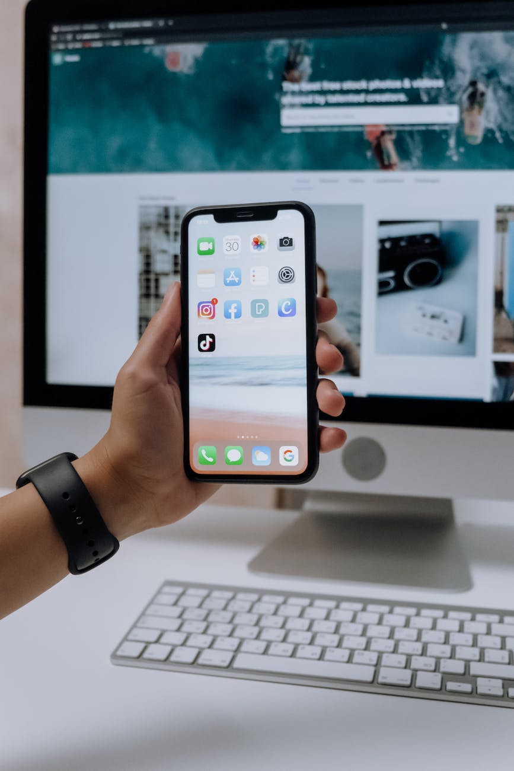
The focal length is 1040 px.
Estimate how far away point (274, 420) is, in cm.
63.2
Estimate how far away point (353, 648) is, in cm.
59.9
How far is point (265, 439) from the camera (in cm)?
63.3
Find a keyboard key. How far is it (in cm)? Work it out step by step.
Pixel: (305, 667)
Edges: (234, 660), (373, 675)
Size in pixels = √((373 - 234)² + (675 - 660)²) = 140 px
Real size ≈ 7.9 cm
Distance = focal length × real size / size in pixels = 1040 × 7.9 / 140 = 58.7 cm
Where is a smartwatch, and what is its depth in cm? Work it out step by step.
Pixel: (72, 513)
Edges: (45, 460), (99, 563)
Size in pixels = √((99 - 45)² + (563 - 460)²) = 116 px
Real size ≈ 6.8 cm
Distance = focal length × real size / size in pixels = 1040 × 6.8 / 116 = 61.0 cm
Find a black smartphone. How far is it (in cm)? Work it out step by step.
Pixel: (251, 342)
Edges: (248, 206), (251, 481)
Size in pixels = √((251 - 248)² + (481 - 206)²) = 275 px
Real size ≈ 16.9 cm
Distance = focal length × real size / size in pixels = 1040 × 16.9 / 275 = 63.9 cm
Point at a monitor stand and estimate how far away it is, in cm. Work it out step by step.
Pixel: (370, 542)
Edges: (267, 545), (459, 545)
Size in pixels = 459 - 267 = 192 px
Real size ≈ 15.1 cm
Distance = focal length × real size / size in pixels = 1040 × 15.1 / 192 = 81.8 cm
